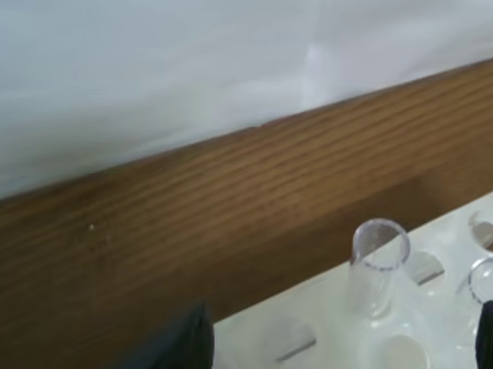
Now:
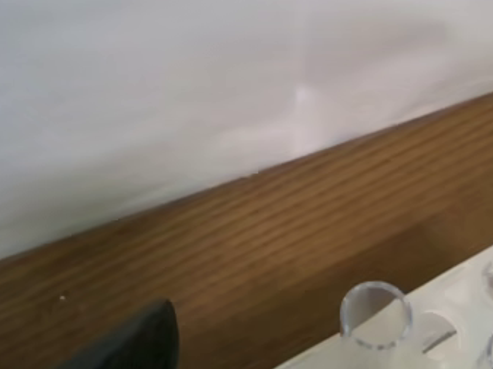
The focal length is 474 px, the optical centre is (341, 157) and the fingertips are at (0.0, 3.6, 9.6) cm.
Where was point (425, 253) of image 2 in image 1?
[418, 203]
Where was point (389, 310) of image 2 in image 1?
[394, 242]
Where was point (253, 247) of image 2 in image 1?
[263, 190]
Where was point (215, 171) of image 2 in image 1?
[224, 121]
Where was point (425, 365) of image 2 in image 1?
[416, 289]
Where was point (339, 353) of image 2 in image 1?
[347, 277]
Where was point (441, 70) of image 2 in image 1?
[444, 36]
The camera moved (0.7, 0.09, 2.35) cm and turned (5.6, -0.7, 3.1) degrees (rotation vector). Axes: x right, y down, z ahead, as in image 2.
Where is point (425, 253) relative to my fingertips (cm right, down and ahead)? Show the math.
In image 1: (418, 203)
Lens distortion: small
Corrected for the turn = (418, 203) rotated by (-5.6, 0.7, -3.1) degrees = (429, 246)
Disparity in y = 246 - 253 = -7 px, too small to triangulate
Estimated depth ≈ 27.3 cm
Right of the camera = (x - centre x) × depth / focal length = (425 - 341) × 27.3 / 474 = 4.8 cm
Down from the camera = (y - centre y) × depth / focal length = (253 - 157) × 27.3 / 474 = 5.5 cm
From the fingertips = (right, down, depth) - fingertips = (4.8, 5.5, 27.3) - (0.0, 3.6, 9.6) = (4.8, 1.9, 17.7) cm
Between the fingers? no
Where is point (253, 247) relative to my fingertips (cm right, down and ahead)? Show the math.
In image 1: (263, 190)
Lens distortion: small, but there's too little parallax to triangulate reliably
Estimated depth ≈ 26.7 cm
Right of the camera = (x - centre x) × depth / focal length = (253 - 341) × 26.7 / 474 = -5.0 cm
Down from the camera = (y - centre y) × depth / focal length = (247 - 157) × 26.7 / 474 = 5.1 cm
From the fingertips = (right, down, depth) - fingertips = (-5.0, 5.1, 26.7) - (0.0, 3.6, 9.6) = (-5.0, 1.5, 17.1) cm
Between the fingers? no
